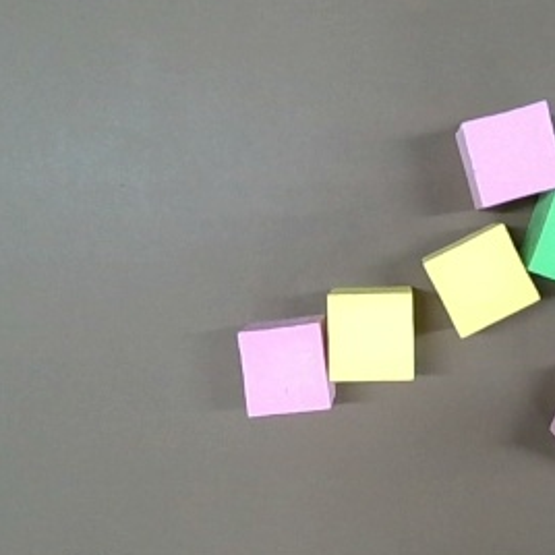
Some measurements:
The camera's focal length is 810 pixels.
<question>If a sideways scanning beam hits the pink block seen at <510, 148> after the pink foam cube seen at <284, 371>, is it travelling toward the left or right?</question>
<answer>right</answer>
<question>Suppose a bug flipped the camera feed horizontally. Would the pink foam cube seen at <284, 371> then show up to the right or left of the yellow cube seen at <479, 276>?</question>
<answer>right</answer>
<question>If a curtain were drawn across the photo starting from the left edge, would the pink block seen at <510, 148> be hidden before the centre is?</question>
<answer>no</answer>
